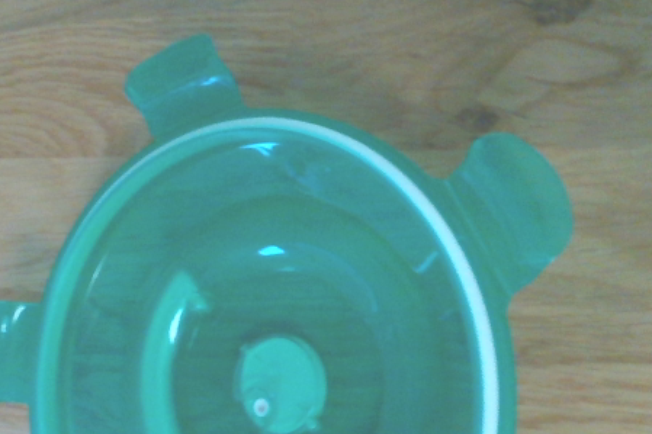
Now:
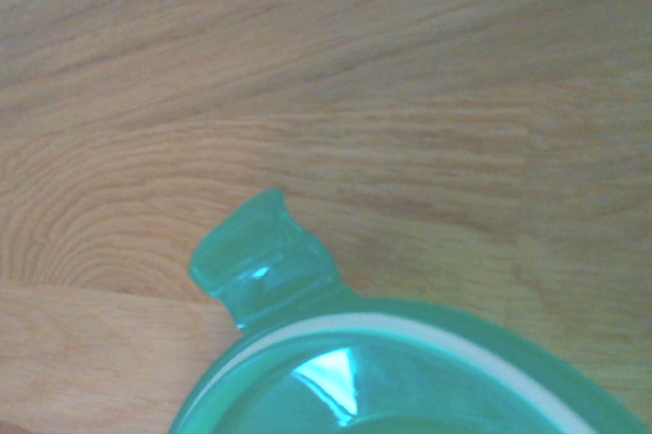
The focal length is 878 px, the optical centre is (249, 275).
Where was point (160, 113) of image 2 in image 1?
[25, 21]
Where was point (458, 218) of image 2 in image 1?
[249, 81]
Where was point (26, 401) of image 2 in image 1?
out of view
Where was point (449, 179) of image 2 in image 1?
[243, 57]
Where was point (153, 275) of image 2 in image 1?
[20, 142]
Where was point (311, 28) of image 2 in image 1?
out of view
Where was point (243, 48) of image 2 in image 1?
out of view
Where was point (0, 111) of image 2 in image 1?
out of view
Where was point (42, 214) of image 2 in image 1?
out of view
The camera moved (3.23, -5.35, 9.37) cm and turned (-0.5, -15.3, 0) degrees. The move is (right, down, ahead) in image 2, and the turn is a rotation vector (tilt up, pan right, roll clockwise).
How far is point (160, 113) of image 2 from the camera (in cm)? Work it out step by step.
Match in image 1: (25, 21)
Lens distortion: small
Corrected for the turn = (25, 21) rotated by (0.5, 15.3, 0) degrees = (264, 21)
Parallax in x = 264 - 160 = 104 px
Pixels from centre = 264 - 249 = 15 px
Depth = (focal length · move right - pixels from centre · move ahead) / parallax = (878 · 3.23 - 15 · 9.37) / 104 = (2835.94 - 140.55) / 104 = 2695.39 / 104 = 25.9 cm
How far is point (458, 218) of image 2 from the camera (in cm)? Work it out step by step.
Match in image 1: (249, 81)
Lens distortion: small
Corrected for the turn = (249, 81) rotated by (0.5, 15.3, 0) degrees = (489, 66)
Parallax in y = 66 - 218 = -152 px
Pixels from centre = 66 - 275 = -209 px
Depth = (focal length · move down - pixels from centre · move ahead) / parallax = (878 · (-5.35) - (-209) · 9.37) / (-152) = (-4697.3 - (-1958.33)) / (-152) = -2738.97 / (-152) = 18.0 cm
